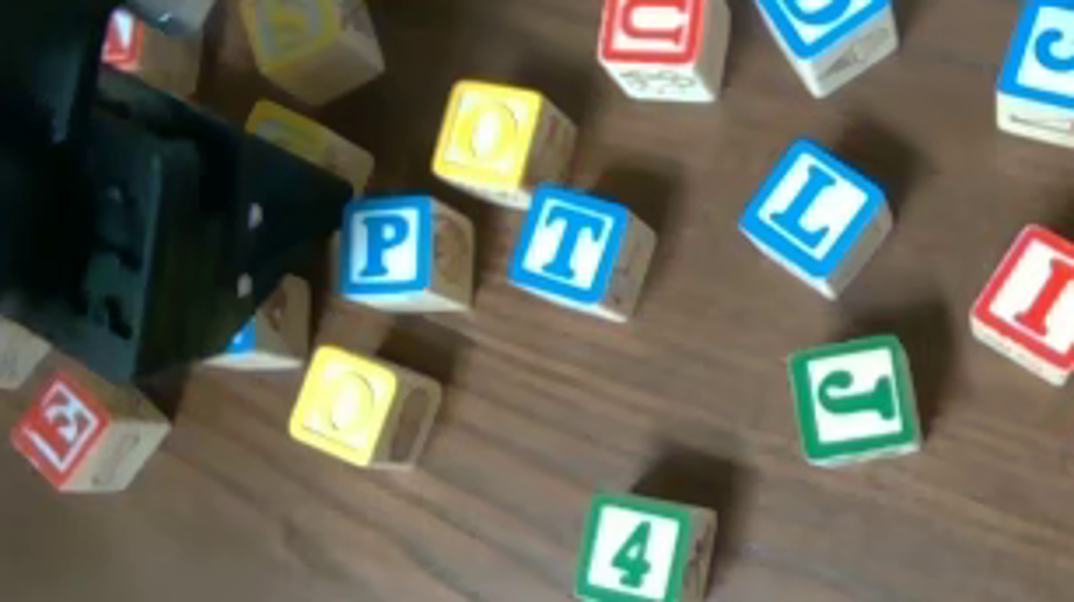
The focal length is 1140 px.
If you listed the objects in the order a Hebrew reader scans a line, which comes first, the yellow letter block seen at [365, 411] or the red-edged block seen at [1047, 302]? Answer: the red-edged block
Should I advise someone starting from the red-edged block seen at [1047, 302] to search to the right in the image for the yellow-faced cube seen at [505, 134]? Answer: no
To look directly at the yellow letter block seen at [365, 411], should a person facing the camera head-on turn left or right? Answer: right
